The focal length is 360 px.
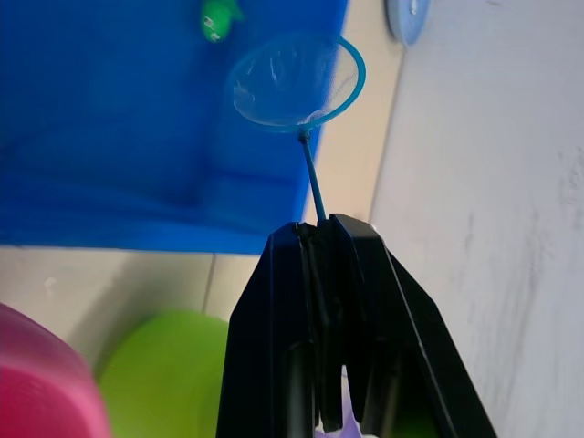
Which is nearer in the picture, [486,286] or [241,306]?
[241,306]

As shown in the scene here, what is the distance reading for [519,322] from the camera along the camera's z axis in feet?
1.790

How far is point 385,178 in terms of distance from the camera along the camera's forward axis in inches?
25.91

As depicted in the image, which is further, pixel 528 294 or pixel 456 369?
pixel 528 294

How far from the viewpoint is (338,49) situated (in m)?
0.183

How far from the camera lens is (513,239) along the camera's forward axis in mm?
555

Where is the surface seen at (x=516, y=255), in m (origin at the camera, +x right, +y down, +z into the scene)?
(0.350, 0.063, 0.551)

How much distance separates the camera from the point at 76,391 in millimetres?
105

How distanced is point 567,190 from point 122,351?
0.609 metres

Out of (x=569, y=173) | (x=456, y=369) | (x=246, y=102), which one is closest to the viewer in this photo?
(x=456, y=369)

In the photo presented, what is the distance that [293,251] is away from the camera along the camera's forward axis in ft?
0.234

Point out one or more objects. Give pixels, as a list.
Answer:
- small blue net (294,84)

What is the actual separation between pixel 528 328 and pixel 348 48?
1.767 ft

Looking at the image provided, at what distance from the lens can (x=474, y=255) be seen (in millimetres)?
580

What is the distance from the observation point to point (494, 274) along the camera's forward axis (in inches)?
22.24

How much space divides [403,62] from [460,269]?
0.375 meters

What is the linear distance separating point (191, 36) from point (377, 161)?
0.471 metres

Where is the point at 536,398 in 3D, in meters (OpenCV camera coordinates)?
(0.368, 0.276, 0.532)
